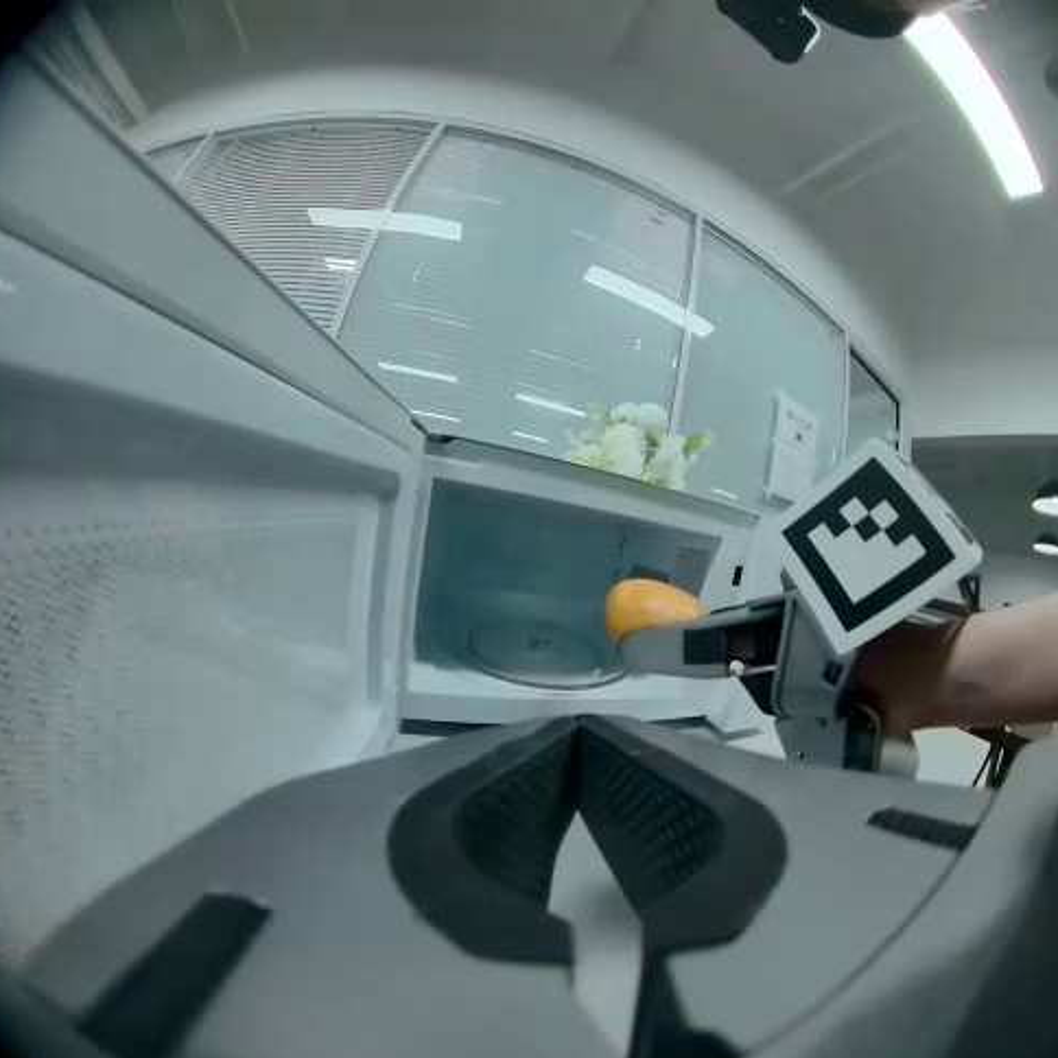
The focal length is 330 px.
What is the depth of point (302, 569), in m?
0.116
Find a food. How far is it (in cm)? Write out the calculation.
Pixel: (652, 606)
Endpoints: (607, 613), (685, 592)
Span in the image = sqrt((685 - 607)^2 + (613 - 592)^2) = 81 px
Physical span ≈ 5.8 cm
Depth = focal length * physical span / span in the image = 330 * 5.8 / 81 = 23.6 cm
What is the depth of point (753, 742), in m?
0.328
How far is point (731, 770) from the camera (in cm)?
6.6
